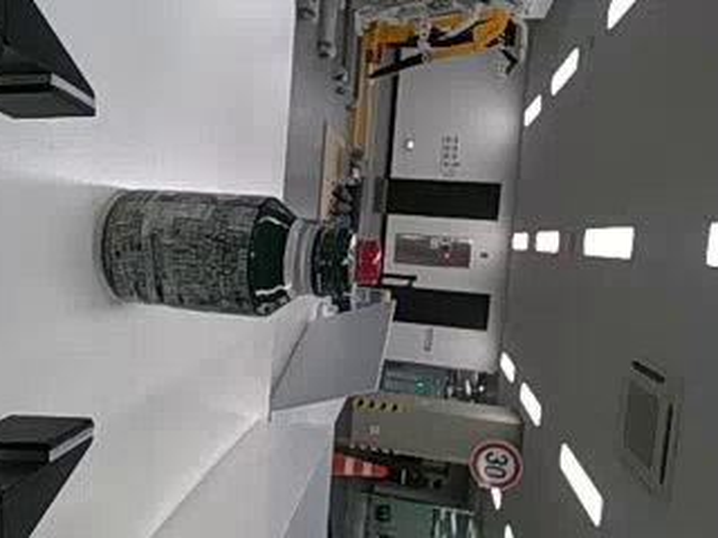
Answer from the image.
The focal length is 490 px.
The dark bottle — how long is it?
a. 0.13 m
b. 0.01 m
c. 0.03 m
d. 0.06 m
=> a. 0.13 m
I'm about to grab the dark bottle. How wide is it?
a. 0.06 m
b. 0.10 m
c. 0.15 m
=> a. 0.06 m
